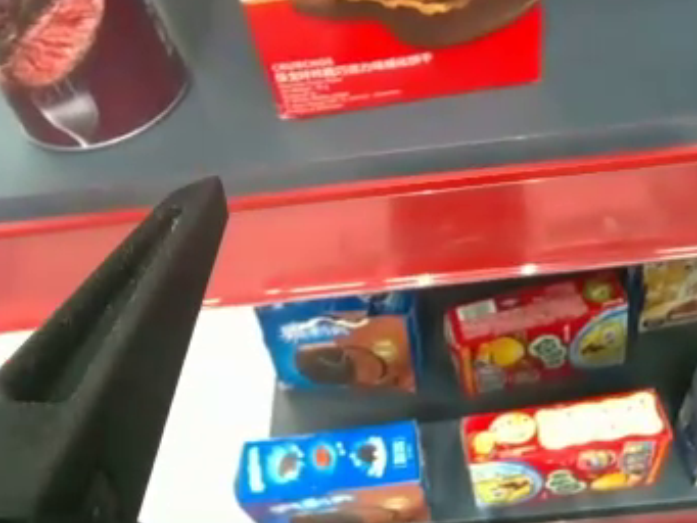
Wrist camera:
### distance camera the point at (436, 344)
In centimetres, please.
58.9 centimetres

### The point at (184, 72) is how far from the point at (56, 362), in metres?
0.187 metres

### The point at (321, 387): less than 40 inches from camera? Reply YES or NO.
YES

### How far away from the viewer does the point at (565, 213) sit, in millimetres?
202 millimetres

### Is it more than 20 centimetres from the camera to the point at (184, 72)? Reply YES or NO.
YES

